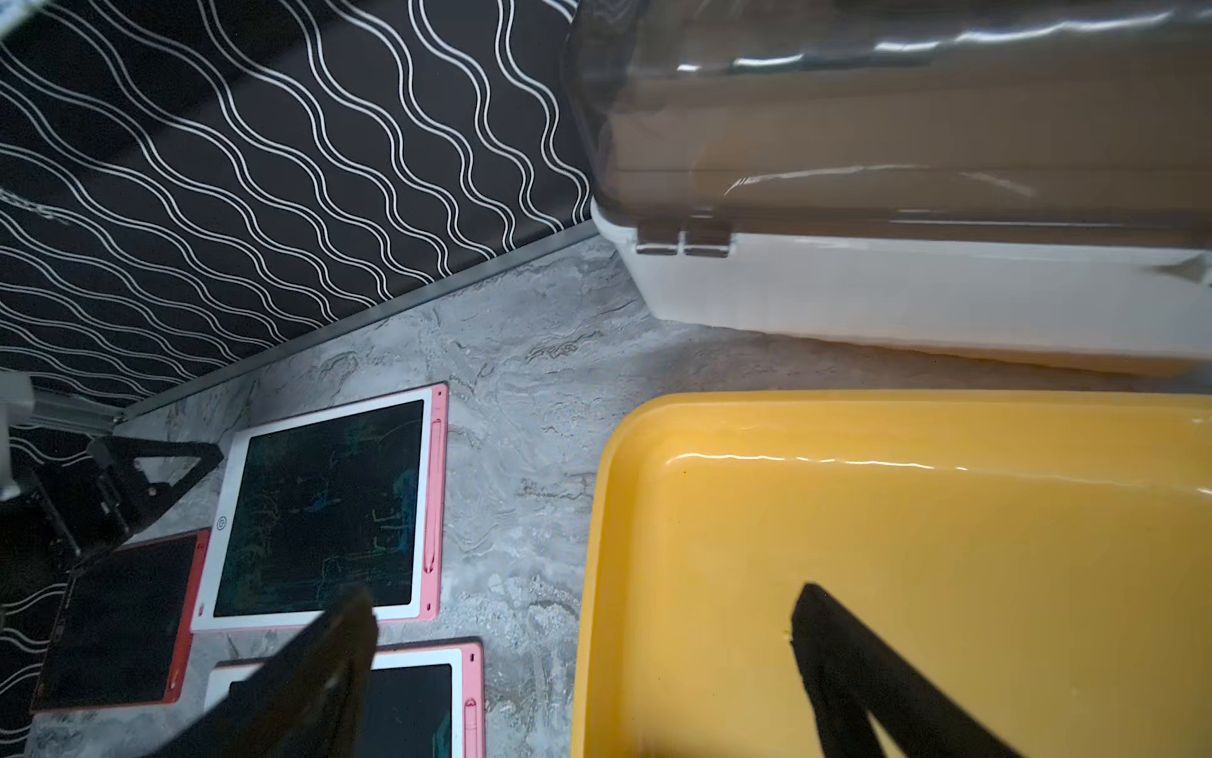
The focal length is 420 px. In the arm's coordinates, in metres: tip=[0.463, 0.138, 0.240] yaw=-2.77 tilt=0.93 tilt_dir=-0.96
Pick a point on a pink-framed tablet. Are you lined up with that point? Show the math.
Pink-framed tablet: at (334, 477)
Spot straight below the gripper: (694, 592)
Gap right in the image ≈ -0.341 m
Gap up in the image ≈ 0.092 m
Image right, in the arm's axes = (cos(yaw), sin(yaw)) = (cos(-2.77), sin(-2.77)) = (-0.932, -0.363)
Image up, in the arm's axes = (-sin(yaw), cos(yaw)) = (0.363, -0.932)
Move = gap right × image right + gap up × image up = -0.341 × (-0.932, -0.363) + 0.092 × (0.363, -0.932) = (0.351, 0.038) m
Target = tip + move = (0.463, 0.138) + (0.351, 0.038) = (0.814, 0.176) m
Distance to move = √(0.351² + 0.038²) = 0.353 m
Lined up (within 0.02 m)? 0.353 ≥ 0.02, so no
